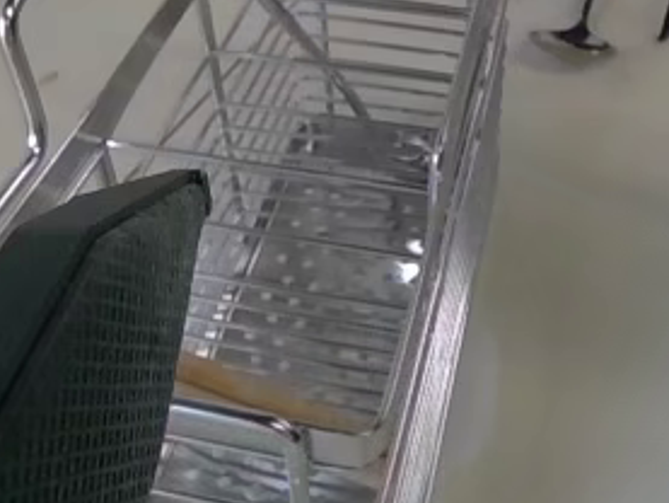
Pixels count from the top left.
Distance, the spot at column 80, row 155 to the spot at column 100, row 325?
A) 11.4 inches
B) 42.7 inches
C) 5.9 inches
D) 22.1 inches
C) 5.9 inches
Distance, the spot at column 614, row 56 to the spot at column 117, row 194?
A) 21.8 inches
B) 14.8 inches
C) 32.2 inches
B) 14.8 inches
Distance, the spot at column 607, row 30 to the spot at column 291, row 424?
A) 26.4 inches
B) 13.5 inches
B) 13.5 inches
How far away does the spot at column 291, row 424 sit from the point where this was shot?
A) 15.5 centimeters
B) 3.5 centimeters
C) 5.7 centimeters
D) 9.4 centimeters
A) 15.5 centimeters
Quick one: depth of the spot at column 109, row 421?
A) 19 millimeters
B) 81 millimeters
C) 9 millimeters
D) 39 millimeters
B) 81 millimeters
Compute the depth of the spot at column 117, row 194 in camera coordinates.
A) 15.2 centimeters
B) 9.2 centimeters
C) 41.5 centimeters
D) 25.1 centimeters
B) 9.2 centimeters
